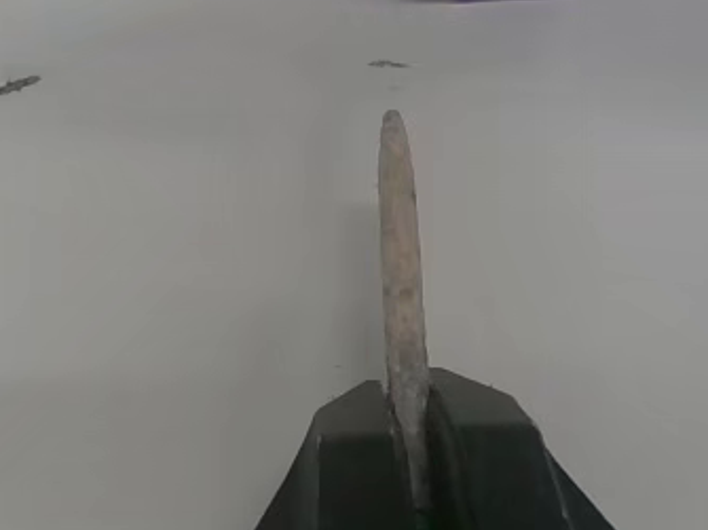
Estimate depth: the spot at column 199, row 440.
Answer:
I'd say 10.7 cm.
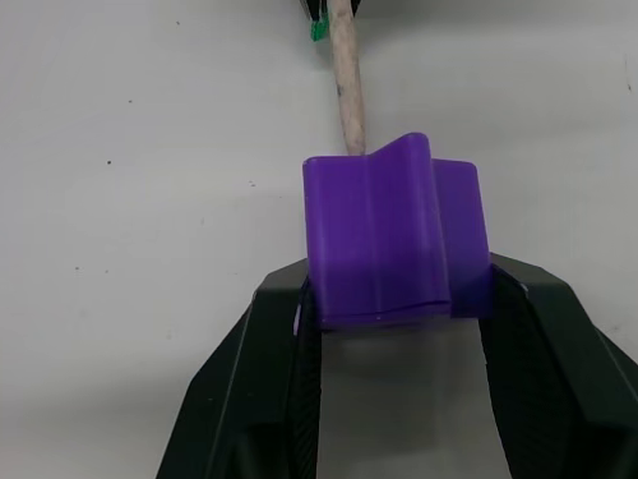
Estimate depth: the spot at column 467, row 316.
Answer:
I'd say 8.0 cm.
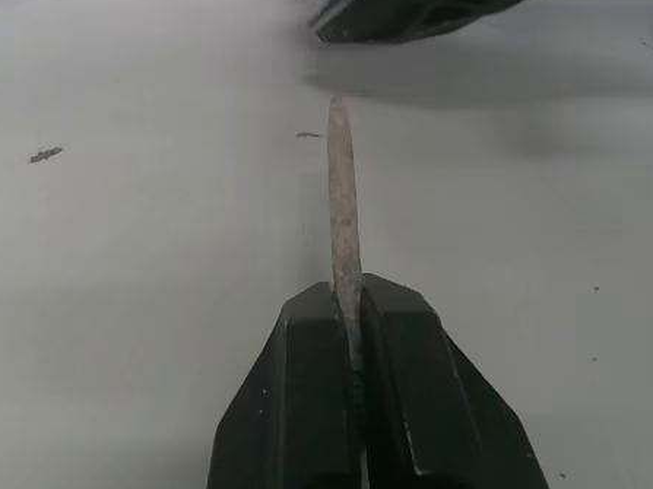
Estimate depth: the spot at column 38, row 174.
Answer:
I'd say 12.8 cm.
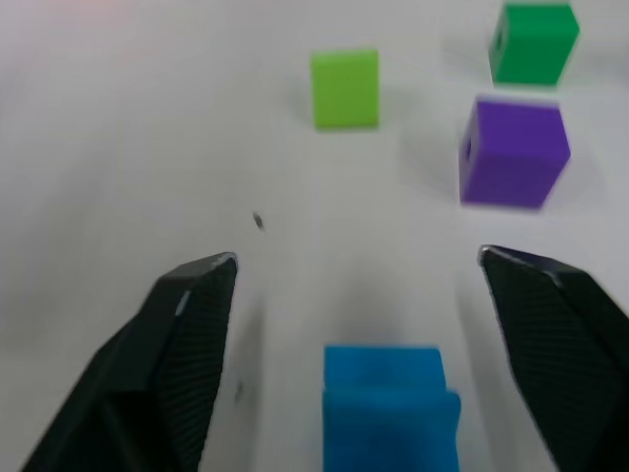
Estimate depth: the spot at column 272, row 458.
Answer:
I'd say 10.9 cm.
